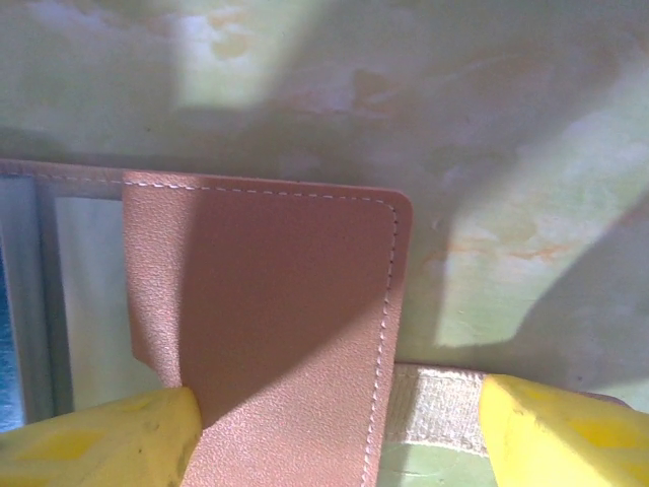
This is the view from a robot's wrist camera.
The camera sees the spot at <304, 181> at a depth of 8.4 centimetres.
The spot at <617, 77> has a depth from the camera of 8.3 centimetres.
The spot at <419, 177> lies at roughly 8.5 centimetres from the camera.
The 3D distance between the spot at <440, 415> and the spot at <419, 177> comes to 6.0 centimetres.
From the viewpoint of this photo, the spot at <480, 31> is 7.9 centimetres away.
The spot at <440, 415> sits 9.9 centimetres from the camera.
